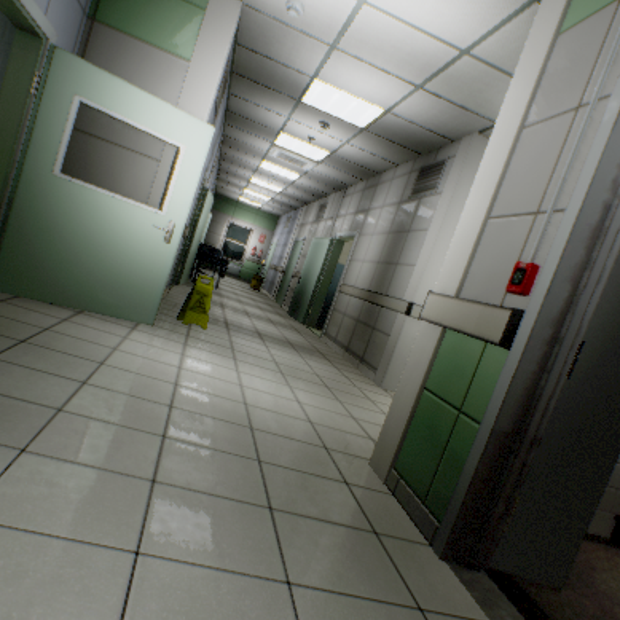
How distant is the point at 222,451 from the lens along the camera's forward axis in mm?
2562

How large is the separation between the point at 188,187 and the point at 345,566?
13.2ft

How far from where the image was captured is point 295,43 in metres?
5.61

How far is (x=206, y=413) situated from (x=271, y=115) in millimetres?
6546

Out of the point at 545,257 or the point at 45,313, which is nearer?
the point at 545,257

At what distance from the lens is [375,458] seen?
312cm

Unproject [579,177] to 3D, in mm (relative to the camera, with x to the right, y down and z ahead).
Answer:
(1125, -545, 2182)

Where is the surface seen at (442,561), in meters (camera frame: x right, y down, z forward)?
(0.58, 1.11, 2.17)

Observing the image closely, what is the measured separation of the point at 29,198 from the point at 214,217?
18892 millimetres

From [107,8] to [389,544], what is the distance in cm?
523

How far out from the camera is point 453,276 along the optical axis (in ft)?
9.65

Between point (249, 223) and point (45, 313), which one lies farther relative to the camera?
point (249, 223)

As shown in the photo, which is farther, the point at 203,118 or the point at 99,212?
the point at 203,118

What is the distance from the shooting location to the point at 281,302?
51.2 feet

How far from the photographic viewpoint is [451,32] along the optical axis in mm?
4396

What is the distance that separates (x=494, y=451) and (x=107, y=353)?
8.97ft

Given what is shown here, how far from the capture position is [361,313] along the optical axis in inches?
321

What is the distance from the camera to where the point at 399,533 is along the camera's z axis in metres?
2.32

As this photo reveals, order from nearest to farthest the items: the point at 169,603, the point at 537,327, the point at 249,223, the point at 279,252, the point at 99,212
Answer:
the point at 169,603
the point at 537,327
the point at 99,212
the point at 279,252
the point at 249,223

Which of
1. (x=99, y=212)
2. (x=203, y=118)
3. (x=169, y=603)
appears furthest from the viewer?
(x=203, y=118)

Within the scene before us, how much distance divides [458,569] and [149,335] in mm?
3498

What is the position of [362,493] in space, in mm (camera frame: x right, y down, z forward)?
(278, 981, 2654)

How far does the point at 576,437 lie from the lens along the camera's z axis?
2.23 m
